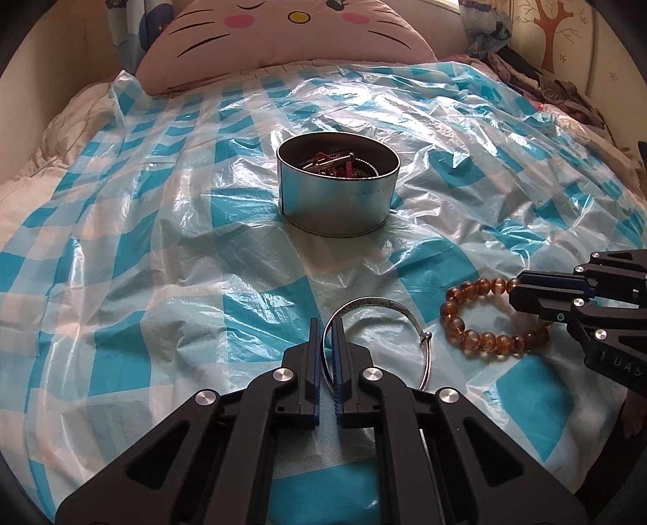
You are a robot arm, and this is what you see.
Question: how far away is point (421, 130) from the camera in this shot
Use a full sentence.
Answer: Point (421, 130) appears at a camera distance of 28.1 cm.

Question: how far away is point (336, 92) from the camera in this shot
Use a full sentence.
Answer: Point (336, 92) appears at a camera distance of 43.3 cm.

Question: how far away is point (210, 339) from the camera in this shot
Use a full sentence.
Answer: Point (210, 339) appears at a camera distance of 11.0 cm.

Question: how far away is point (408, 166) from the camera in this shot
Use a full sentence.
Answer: Point (408, 166) appears at a camera distance of 24.0 cm.

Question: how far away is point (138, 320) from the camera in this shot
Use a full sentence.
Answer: Point (138, 320) appears at a camera distance of 12.1 cm.

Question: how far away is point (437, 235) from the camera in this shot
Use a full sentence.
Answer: Point (437, 235) appears at a camera distance of 18.3 cm.

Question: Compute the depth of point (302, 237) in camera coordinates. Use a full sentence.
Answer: Point (302, 237) sits 17.8 cm from the camera.

